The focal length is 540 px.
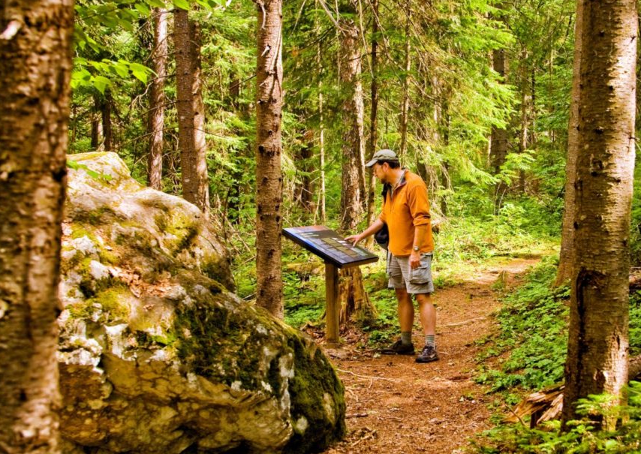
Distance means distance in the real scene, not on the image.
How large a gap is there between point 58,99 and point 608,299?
2.90 meters

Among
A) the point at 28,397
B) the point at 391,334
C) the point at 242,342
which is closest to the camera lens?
the point at 28,397

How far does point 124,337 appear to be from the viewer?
327 centimetres

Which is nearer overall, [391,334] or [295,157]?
[391,334]

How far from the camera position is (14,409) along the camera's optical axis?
1.47 meters

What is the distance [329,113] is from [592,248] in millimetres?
7541

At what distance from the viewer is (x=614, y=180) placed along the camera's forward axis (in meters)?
2.99

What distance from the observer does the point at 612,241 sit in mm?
3011

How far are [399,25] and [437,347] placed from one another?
20.1 ft

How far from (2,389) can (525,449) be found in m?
3.06

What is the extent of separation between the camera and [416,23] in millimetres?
9969

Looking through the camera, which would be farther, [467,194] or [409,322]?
[467,194]

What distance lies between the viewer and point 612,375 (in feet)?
10.2

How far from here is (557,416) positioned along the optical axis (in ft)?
11.8

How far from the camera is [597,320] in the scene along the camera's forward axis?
3.07 metres

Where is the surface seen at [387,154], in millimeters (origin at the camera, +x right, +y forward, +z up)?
(815, 6582, 884)

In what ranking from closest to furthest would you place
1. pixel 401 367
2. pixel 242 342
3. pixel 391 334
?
pixel 242 342 → pixel 401 367 → pixel 391 334

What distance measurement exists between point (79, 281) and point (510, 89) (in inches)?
616

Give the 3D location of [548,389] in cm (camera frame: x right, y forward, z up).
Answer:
(169, 404, -120)

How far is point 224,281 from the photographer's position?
519 centimetres

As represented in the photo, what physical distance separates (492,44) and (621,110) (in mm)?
10699

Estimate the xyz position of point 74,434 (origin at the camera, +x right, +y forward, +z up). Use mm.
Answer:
(-1441, 3179, -1219)
